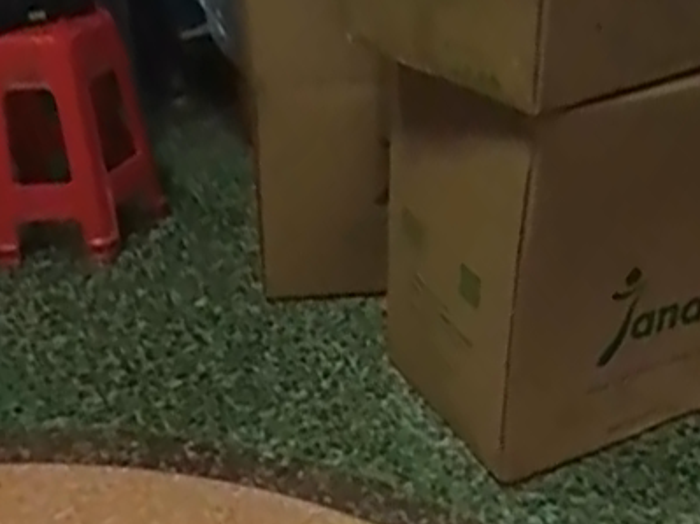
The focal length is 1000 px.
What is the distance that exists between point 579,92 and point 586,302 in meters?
0.370

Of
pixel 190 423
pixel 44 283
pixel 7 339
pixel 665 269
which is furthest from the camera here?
pixel 44 283

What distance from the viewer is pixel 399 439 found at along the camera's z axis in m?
1.665

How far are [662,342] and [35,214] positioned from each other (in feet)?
4.187

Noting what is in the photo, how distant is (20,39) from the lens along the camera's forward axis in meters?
1.942

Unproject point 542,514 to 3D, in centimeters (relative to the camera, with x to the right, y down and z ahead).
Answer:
(29.6, 38.7, 152.5)

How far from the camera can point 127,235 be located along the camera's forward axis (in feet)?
7.146

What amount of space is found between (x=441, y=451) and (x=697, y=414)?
1.498ft

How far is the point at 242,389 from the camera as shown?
1777 millimetres

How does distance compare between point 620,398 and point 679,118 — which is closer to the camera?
point 679,118

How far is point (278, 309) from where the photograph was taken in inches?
82.34

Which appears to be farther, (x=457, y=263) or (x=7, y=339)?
(x=7, y=339)

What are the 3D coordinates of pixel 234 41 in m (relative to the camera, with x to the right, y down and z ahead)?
(-0.298, -0.569, 2.589)

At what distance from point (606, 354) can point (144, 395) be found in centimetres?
81.0

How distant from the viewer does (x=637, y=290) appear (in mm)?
1520

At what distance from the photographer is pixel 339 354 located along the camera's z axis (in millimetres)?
1922

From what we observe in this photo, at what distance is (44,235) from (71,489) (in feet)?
2.214

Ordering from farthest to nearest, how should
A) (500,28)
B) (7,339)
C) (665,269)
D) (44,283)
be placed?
(44,283) → (7,339) → (665,269) → (500,28)

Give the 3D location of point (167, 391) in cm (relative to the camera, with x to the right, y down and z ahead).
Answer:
(-32.2, 22.9, 178.5)

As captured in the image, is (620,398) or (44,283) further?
(44,283)

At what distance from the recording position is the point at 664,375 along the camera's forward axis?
1.642 meters

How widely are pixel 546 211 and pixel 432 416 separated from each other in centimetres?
51.3

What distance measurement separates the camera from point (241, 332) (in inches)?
79.76
